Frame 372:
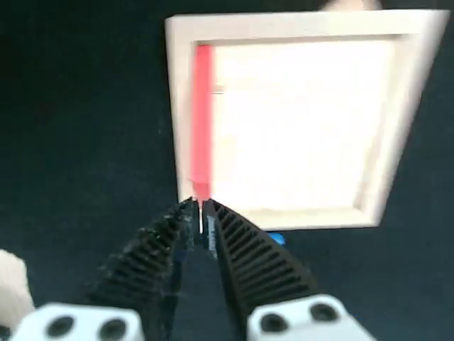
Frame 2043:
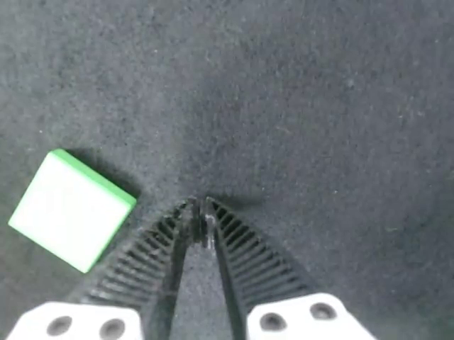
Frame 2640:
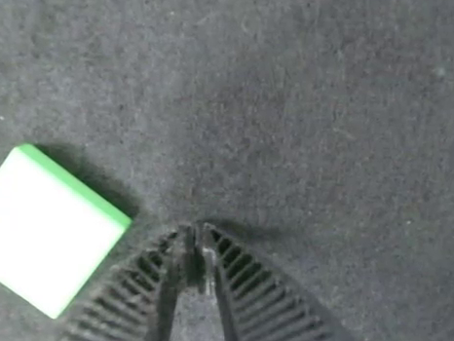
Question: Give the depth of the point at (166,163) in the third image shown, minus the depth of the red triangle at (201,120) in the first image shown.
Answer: -2.0 inches

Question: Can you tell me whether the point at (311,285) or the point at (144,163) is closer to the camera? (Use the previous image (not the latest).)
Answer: the point at (311,285)

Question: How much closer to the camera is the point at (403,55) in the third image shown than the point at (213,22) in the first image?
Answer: 1.6 inches

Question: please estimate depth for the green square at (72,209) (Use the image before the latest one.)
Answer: approximately 4.7 inches

